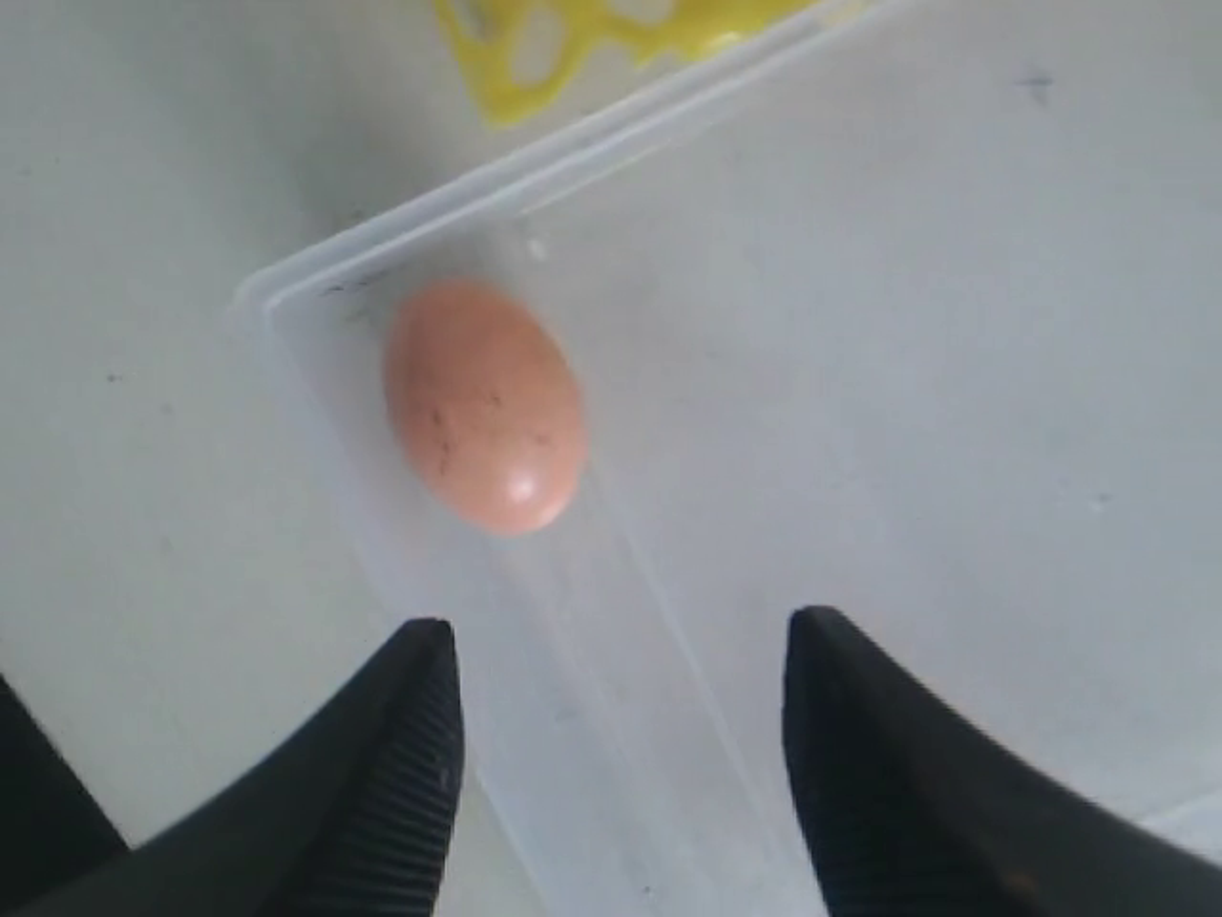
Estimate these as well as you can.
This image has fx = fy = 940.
**Question:** Can you estimate how long the brown egg is?
**Answer:** Approx. 2.2 in.

**Question:** Is the width of the brown egg above 0.7 in? (yes/no)
**Answer:** Yes.

**Question:** Let me know the depth of the brown egg.
**Answer:** Approx. 7.5 in.

